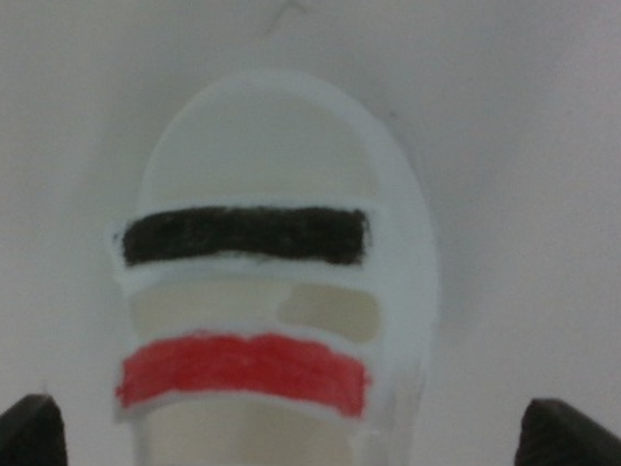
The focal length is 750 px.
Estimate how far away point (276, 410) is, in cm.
12.2
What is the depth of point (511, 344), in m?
0.150
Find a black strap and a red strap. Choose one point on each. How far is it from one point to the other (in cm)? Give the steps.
Black strap: at (245, 233), depth ≈ 13.3 cm
Red strap: at (245, 369), depth ≈ 12.4 cm
Gap in the image plane ≈ 2.3 cm
Depth gap = 13.3 − 12.4 = 0.9 cm
Total distance = √(gap in the image plane² + depth gap²) = √(2.3² + 0.9²) = 2.5 cm
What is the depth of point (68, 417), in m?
0.184
